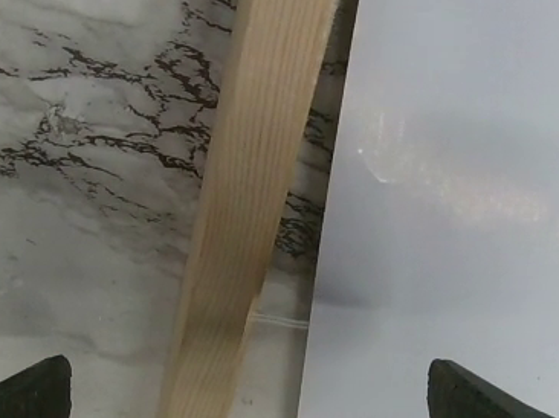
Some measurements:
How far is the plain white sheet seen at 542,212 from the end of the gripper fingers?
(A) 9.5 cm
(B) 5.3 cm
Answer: A
